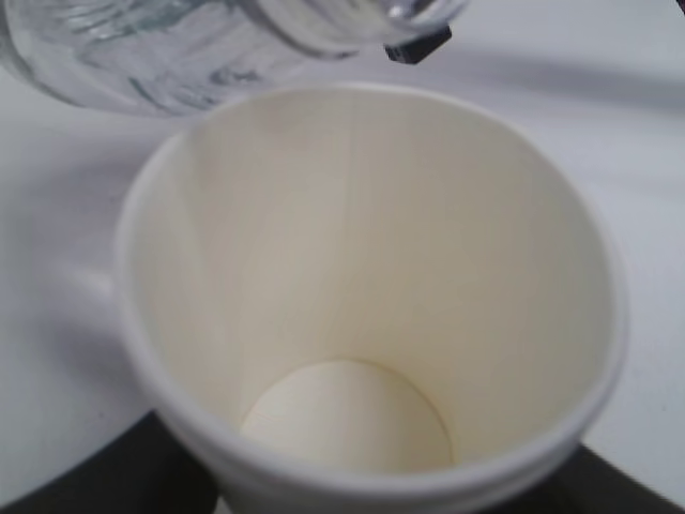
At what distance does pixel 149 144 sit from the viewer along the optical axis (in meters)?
0.279

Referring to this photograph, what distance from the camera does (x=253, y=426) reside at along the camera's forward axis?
153mm

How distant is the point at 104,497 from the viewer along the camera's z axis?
6.3 centimetres

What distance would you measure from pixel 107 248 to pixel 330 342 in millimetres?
115

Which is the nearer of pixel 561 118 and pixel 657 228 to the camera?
pixel 657 228

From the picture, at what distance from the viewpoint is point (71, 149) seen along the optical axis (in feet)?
0.890

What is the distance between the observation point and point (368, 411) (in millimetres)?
157

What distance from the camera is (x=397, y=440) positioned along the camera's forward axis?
0.152m

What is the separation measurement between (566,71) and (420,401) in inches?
11.52

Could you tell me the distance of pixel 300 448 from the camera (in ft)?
0.492

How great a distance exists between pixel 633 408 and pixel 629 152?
16.6 cm

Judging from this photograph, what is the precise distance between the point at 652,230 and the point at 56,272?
0.257 m

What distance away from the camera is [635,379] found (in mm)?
183

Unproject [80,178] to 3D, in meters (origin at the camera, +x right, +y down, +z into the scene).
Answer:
(-0.126, -0.029, 0.255)

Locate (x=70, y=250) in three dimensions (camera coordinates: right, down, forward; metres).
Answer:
(-0.112, 0.004, 0.219)

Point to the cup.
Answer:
[365, 278]

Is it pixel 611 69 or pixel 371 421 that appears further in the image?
pixel 611 69

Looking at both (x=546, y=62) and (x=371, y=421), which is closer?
(x=371, y=421)
